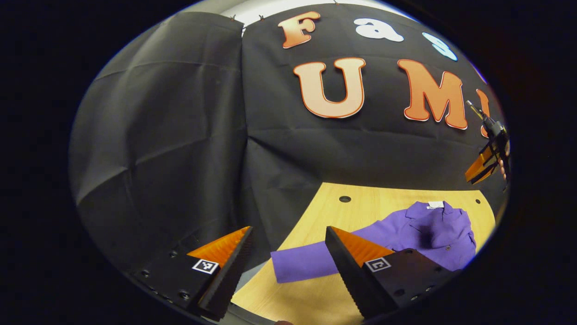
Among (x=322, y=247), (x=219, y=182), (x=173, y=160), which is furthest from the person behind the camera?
(x=219, y=182)

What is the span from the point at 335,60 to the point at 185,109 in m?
0.691

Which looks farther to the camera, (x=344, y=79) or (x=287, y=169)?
(x=287, y=169)

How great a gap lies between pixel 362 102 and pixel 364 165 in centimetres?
34.2

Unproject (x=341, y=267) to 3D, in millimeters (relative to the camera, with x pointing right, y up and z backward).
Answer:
(43, -95, -84)

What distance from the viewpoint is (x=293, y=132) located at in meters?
0.752

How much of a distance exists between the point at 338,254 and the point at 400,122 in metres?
0.655

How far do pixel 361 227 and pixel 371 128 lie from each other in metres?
0.464

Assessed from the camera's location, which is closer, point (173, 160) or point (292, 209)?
point (173, 160)

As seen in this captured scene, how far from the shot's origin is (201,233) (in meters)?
0.550

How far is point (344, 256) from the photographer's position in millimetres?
87

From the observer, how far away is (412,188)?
1.903ft

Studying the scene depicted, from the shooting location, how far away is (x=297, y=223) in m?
0.496

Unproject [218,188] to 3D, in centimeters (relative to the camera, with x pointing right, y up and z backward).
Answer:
(-34.5, -14.1, -65.7)

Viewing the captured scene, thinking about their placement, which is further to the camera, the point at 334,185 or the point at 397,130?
the point at 334,185

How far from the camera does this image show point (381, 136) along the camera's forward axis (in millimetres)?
562

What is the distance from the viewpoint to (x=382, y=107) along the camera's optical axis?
0.496 metres

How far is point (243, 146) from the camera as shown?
0.821 meters

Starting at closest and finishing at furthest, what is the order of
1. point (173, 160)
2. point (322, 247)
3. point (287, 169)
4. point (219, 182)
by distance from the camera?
point (322, 247)
point (173, 160)
point (219, 182)
point (287, 169)

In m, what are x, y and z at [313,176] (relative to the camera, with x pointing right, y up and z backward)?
(0.141, -0.091, -0.835)

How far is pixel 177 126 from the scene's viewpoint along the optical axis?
0.462 meters

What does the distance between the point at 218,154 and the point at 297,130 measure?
415 mm

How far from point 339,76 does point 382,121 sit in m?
0.291
